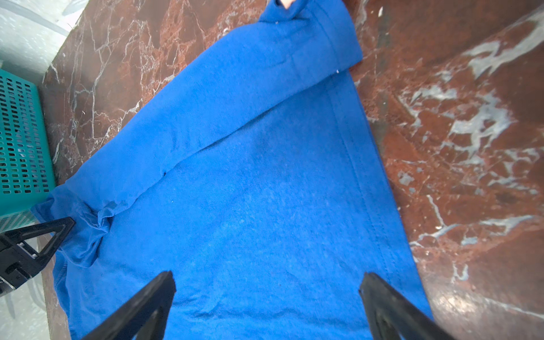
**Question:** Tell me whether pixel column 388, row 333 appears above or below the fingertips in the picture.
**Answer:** Below.

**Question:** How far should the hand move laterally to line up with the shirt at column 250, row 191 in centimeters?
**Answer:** 1.3 cm to the left.

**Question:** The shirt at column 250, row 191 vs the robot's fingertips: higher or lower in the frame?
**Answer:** Higher.

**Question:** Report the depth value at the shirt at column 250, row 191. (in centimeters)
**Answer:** Approx. 18.9 cm.

